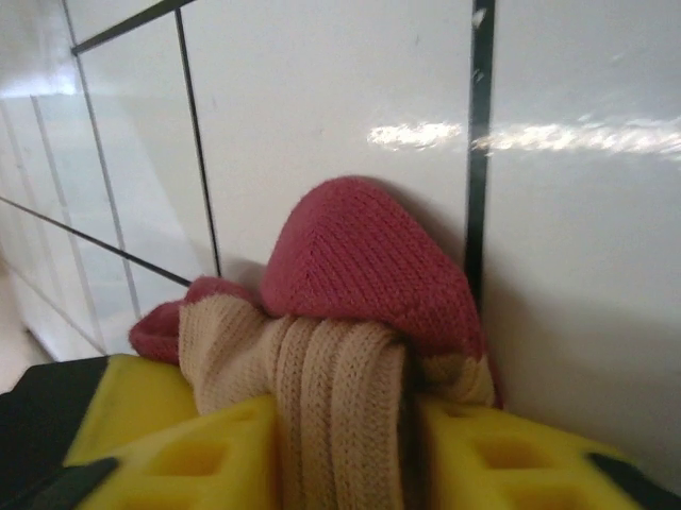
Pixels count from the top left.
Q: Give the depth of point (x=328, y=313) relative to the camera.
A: 85 mm
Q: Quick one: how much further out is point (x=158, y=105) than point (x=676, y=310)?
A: 92 mm
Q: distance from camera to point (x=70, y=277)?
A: 334 mm
